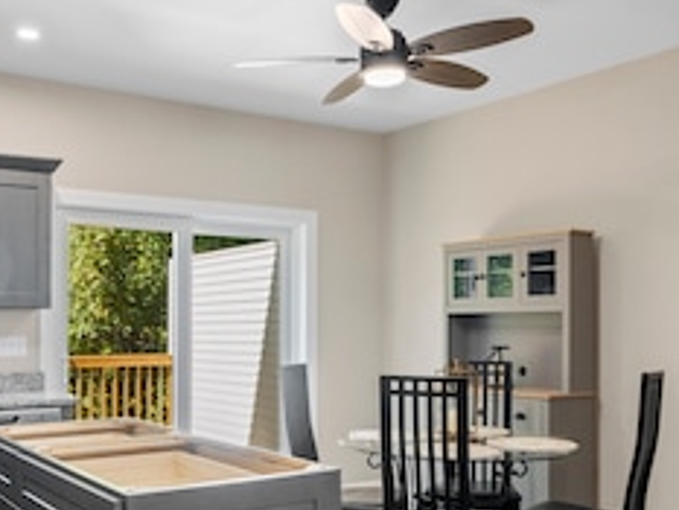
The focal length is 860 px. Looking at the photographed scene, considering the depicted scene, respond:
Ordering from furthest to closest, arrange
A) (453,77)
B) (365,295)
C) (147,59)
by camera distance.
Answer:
1. (365,295)
2. (147,59)
3. (453,77)

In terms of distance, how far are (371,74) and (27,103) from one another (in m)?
2.47

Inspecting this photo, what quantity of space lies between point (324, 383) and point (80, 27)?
311cm

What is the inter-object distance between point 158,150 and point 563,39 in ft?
8.46

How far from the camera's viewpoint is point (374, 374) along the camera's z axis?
655 centimetres

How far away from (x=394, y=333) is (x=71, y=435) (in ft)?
12.2

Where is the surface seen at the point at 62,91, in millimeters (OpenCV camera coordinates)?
(-1712, -988, 5251)

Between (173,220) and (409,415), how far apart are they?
8.95 feet

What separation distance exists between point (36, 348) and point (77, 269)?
0.60 metres

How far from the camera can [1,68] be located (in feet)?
16.2

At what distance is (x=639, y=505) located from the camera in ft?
11.4

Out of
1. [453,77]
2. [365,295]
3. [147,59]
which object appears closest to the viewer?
[453,77]

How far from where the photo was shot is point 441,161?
247 inches

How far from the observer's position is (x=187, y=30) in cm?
439

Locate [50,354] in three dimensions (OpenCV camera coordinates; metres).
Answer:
(-1.76, 0.61, 5.05)

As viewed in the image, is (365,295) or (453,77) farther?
(365,295)

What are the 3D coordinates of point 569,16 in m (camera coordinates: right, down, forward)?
(1.10, -1.14, 4.33)

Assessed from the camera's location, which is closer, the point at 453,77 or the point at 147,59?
the point at 453,77

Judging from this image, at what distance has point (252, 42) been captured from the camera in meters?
4.61

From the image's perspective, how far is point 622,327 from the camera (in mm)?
4985

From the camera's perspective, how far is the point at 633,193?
16.4 feet

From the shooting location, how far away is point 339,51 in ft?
15.7
